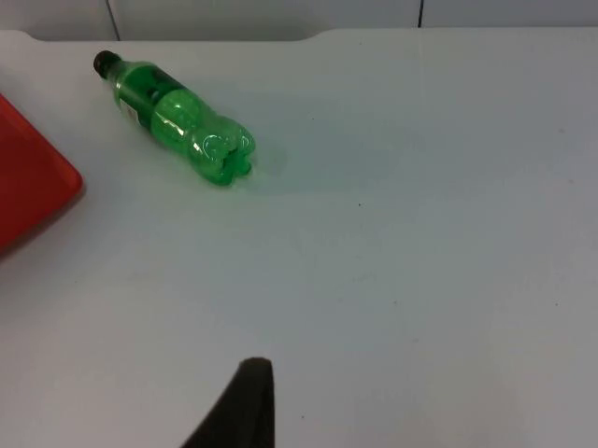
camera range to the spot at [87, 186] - 565 millimeters.
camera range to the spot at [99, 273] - 495 millimeters.
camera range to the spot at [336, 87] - 651 millimeters.
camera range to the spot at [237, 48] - 713 millimeters.
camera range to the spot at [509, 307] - 452 millimeters.
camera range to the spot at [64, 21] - 754 millimeters.
